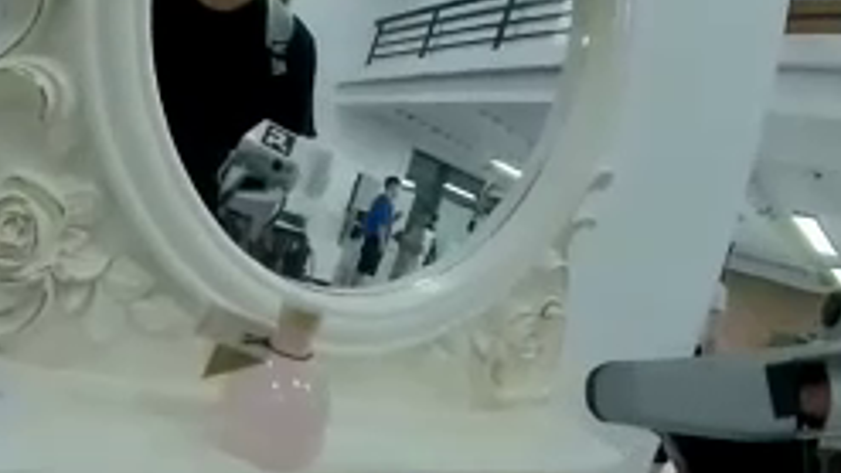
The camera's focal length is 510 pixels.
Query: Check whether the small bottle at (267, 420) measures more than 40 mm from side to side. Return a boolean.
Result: True
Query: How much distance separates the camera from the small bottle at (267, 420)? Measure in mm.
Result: It's roughly 316 mm from the lens.
